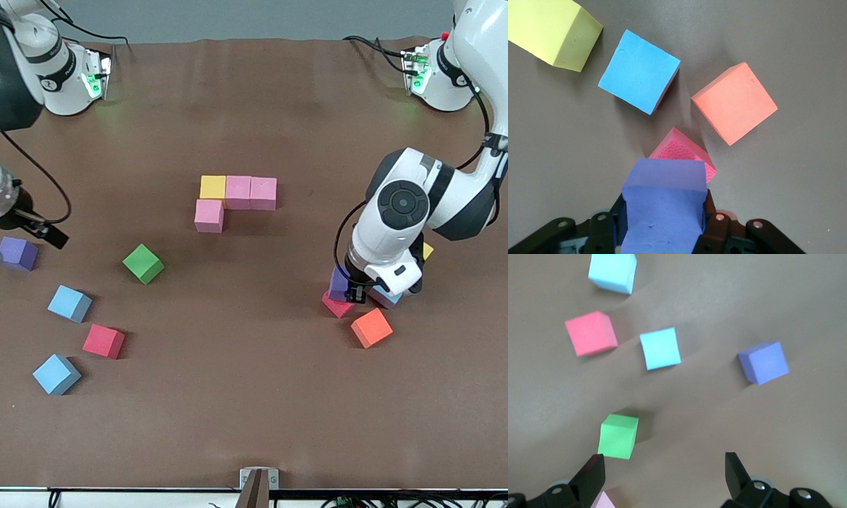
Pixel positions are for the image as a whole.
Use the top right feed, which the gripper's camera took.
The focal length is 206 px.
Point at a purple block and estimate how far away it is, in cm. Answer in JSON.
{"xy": [664, 204], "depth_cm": 13.4}
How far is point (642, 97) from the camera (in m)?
0.203
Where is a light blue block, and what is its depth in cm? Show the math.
Location: (639, 70)
Edge pixels: (611, 57), (667, 88)
Span in the image = √((667 - 611)² + (88 - 57)²) = 64 px
Actual span ≈ 6.0 cm
Distance from the camera = focal length · actual span / span in the image = 206 · 6.0 / 64 = 19.3 cm
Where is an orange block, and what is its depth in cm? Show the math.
Location: (735, 102)
Edge pixels: (709, 122), (760, 83)
Span in the image = √((760 - 709)² + (122 - 83)²) = 64 px
Actual span ≈ 6.2 cm
Distance from the camera = focal length · actual span / span in the image = 206 · 6.2 / 64 = 20.0 cm
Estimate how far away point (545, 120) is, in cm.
26.4
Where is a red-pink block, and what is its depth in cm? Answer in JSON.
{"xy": [685, 154], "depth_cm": 21.1}
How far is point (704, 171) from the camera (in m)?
0.156
